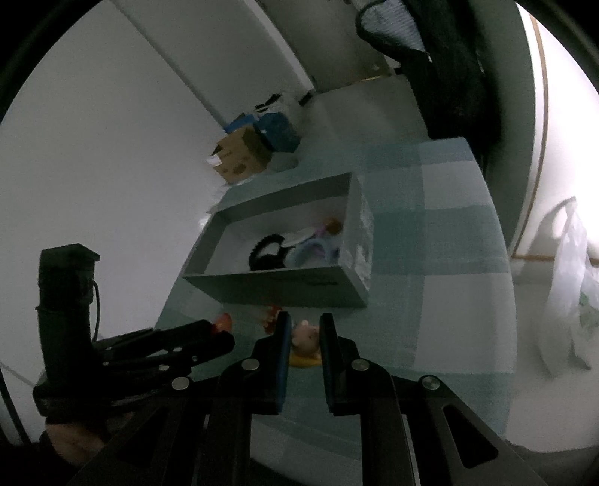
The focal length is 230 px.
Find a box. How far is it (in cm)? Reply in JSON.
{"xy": [217, 265], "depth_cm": 26.5}
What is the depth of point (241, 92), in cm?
128.9
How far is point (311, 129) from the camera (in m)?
1.471
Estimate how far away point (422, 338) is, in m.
0.139
